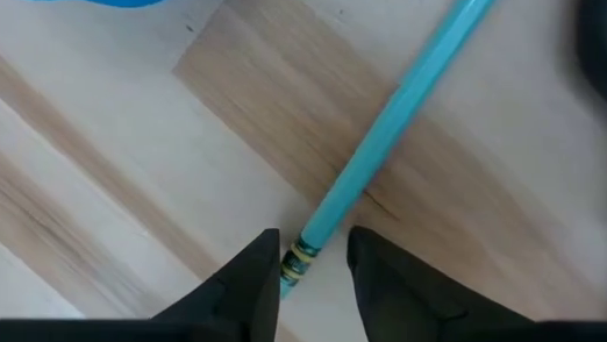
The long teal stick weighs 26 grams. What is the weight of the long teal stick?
26 grams
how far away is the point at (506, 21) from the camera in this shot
9.3 centimetres
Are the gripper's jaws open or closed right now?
The jaws are open, with a gap between them.
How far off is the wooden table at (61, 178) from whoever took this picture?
11.0 centimetres
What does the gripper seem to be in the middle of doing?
Picking up or placing a teal stick
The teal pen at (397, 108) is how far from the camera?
9.5 centimetres
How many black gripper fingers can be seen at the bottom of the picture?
Two
